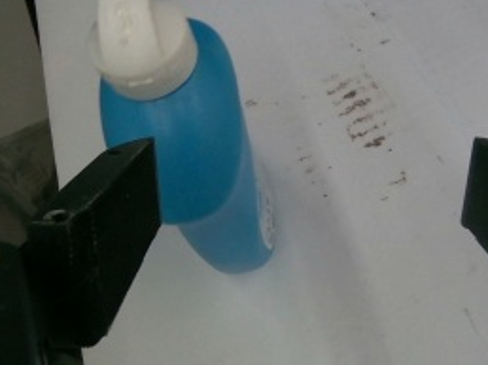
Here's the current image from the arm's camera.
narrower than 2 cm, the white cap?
no

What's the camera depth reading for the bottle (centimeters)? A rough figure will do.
13 cm

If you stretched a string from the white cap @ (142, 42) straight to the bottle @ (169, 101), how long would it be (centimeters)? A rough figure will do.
2 cm

